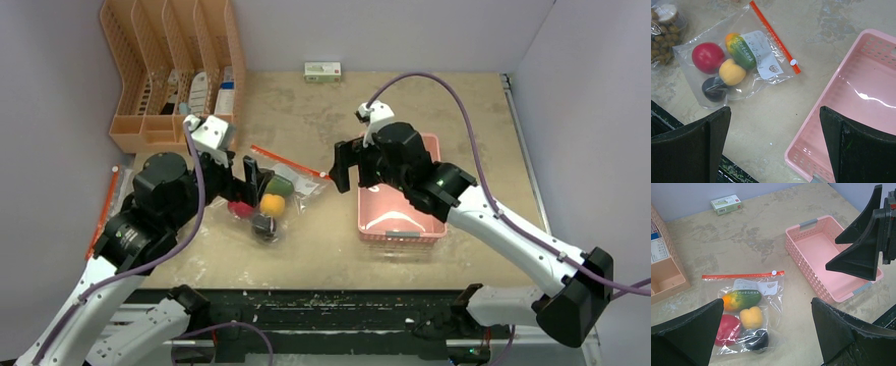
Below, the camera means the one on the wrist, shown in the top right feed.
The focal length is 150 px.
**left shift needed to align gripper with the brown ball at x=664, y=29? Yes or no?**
yes

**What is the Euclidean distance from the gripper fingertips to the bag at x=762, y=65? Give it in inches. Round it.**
9 inches

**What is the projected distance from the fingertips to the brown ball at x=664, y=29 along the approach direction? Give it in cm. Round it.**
31 centimetres

